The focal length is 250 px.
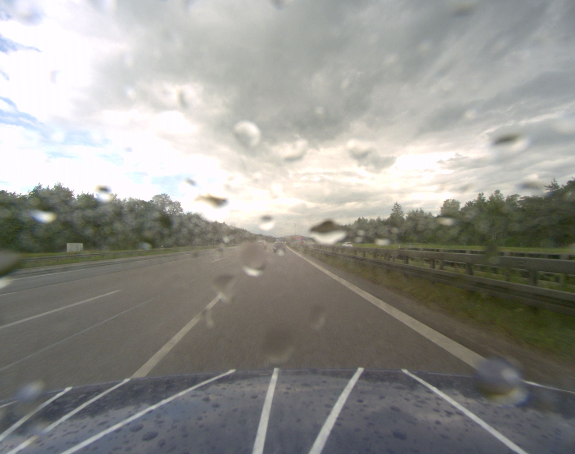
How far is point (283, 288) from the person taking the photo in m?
8.64

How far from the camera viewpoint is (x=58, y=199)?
3939 centimetres

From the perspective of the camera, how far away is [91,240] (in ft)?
131

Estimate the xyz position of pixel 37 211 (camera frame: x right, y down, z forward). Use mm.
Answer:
(-33088, -2020, 31569)

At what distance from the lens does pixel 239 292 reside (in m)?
7.94

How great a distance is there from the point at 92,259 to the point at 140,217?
4326cm

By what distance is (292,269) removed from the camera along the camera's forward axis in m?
14.2

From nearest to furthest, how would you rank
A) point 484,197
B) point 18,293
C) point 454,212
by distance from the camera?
point 18,293, point 484,197, point 454,212

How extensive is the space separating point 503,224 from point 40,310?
79.8m

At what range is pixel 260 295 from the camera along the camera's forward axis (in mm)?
7452

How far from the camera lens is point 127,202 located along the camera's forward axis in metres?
63.7

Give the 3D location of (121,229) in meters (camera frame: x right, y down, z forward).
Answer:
(-36.78, 0.73, 53.38)

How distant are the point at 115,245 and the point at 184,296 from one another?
49452mm

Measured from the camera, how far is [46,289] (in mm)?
9438

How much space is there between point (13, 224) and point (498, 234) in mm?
103267

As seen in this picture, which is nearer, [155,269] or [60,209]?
[155,269]

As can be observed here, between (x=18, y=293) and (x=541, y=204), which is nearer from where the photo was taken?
(x=18, y=293)

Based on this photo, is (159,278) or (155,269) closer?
(159,278)

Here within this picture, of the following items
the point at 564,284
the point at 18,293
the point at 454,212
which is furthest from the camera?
the point at 454,212

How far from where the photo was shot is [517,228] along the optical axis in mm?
60250

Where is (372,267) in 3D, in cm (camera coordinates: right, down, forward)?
(332, 163, 991)

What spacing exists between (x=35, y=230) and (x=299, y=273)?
39708mm

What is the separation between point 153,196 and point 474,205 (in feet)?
299
